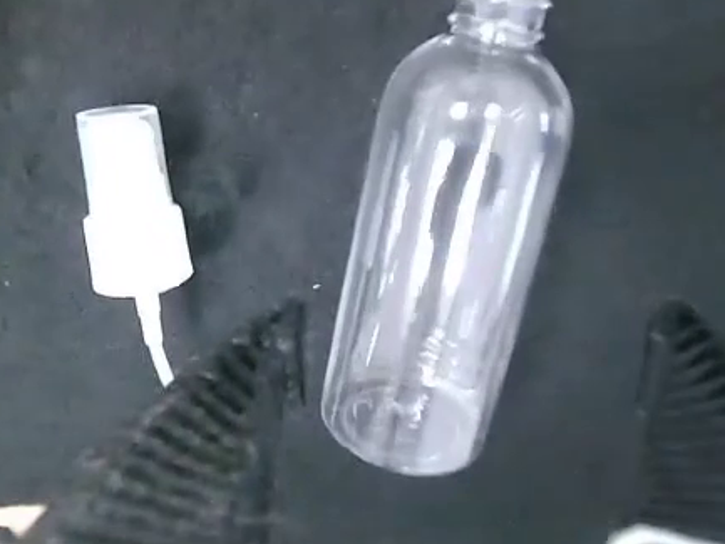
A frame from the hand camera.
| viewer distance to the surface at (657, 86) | 7.3 inches |
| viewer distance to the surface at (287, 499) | 9.0 inches |
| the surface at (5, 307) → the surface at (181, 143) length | 2.5 inches |
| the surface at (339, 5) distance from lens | 7.0 inches |
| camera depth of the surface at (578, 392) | 8.6 inches |
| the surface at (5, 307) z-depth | 7.9 inches |
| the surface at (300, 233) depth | 7.8 inches |
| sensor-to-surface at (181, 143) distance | 7.4 inches |
